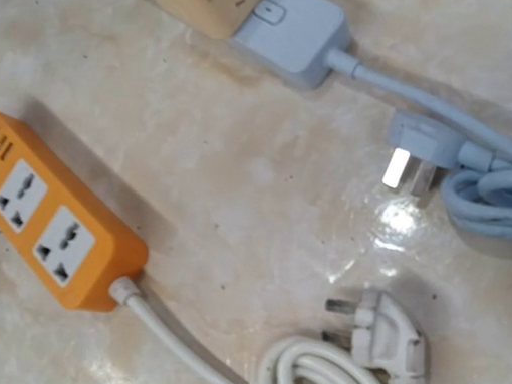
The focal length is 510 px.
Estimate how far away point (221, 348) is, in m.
0.25
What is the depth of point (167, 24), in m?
0.32
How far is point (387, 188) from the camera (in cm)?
25.2
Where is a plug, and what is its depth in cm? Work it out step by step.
Location: (385, 341)
Endpoints: (366, 368), (412, 323)
Apparent span = sqrt((412 - 366)^2 + (368 - 323)^2) = 64 px
Actual span: about 2.8 cm
Distance = focal length * actual span / apparent span = 510 * 2.8 / 64 = 22.3 cm
